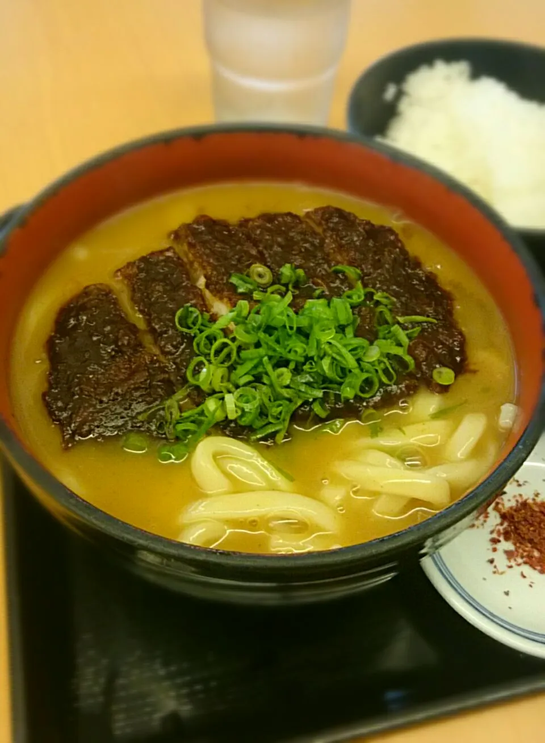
- Checking: how far is the breaded pork cutlet slice near <100, 370> from my camera right now?
- 0.345 m
- What's the distance to the surface at <261, 627> from the camera position?
- 0.329 m
- How far is the surface at <94, 477> from where the picture was taken?
- 0.333 m
- what depth is the surface at <514, 263> at
- 0.359 m
- depth of the surface at <296, 273>
- 0.377 m
- Please give distance of the breaded pork cutlet slice near <100, 370> from the surface at <296, 273>.
- 0.078 m
